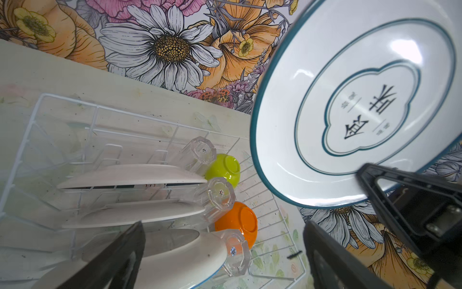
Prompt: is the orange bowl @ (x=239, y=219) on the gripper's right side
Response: Yes

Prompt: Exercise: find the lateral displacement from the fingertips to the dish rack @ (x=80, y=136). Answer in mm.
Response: Just about 288 mm to the left.

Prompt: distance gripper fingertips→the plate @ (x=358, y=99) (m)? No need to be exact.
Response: Approximately 0.13 m.

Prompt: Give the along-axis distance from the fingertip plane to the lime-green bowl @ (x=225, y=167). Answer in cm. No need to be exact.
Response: Roughly 29 cm.

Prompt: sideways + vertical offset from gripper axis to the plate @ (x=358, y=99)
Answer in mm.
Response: Aligning the claw with the plate @ (x=358, y=99) in the gripper's frame takes 100 mm to the right and 58 mm up.

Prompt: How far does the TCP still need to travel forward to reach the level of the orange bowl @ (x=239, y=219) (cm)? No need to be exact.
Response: Approx. 19 cm.

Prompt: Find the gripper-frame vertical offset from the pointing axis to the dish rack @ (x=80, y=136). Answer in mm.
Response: The up/down move of the end effector in its own frame that lines it up with the dish rack @ (x=80, y=136) is 56 mm down.

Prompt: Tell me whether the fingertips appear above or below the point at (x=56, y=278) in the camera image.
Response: The fingertips appear above the point at (x=56, y=278) in the camera image.

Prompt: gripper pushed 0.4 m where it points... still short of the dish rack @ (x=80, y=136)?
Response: No

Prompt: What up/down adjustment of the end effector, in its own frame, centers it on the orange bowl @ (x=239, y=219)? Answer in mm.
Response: The TCP, moving up or down in the end effector's frame to center on the orange bowl @ (x=239, y=219), needs to go 227 mm down.

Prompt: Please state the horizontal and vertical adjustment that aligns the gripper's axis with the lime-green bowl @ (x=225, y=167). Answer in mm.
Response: Move 4 mm to the right and 165 mm down.

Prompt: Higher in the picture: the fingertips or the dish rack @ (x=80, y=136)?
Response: The dish rack @ (x=80, y=136) is higher in the picture.

